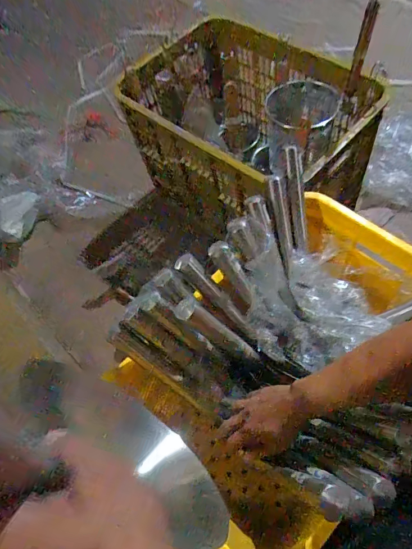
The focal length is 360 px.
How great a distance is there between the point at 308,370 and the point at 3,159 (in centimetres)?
113.0

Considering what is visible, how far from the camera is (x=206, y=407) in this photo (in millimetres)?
565

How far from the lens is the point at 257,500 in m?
0.441

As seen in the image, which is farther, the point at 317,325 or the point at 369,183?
the point at 369,183

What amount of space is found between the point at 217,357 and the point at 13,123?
100.9 centimetres

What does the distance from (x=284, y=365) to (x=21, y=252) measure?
87.1 cm

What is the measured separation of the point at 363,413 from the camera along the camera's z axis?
429 millimetres

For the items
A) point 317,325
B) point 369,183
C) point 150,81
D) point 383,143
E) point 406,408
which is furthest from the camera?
point 383,143

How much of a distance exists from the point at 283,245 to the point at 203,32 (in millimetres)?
628

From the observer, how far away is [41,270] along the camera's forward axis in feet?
3.785

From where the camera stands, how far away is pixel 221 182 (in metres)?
0.813

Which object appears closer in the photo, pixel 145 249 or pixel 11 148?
pixel 145 249

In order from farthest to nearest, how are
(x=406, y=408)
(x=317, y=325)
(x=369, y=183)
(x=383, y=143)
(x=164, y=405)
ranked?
(x=383, y=143) > (x=369, y=183) > (x=317, y=325) > (x=164, y=405) > (x=406, y=408)

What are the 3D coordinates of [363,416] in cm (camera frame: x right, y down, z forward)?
(20.5, 18.4, 42.9)

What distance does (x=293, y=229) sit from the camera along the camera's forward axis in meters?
0.631

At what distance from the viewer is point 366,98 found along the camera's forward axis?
80.8 cm

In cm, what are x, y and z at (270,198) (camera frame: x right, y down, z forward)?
(10.5, -12.0, 59.6)

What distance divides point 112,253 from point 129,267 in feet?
0.183

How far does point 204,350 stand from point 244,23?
0.804m

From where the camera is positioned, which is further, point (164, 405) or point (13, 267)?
point (13, 267)

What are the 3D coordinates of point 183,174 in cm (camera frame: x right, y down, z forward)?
(-4.8, -22.9, 91.0)

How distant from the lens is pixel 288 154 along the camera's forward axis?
58.6cm

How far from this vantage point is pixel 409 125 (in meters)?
1.160
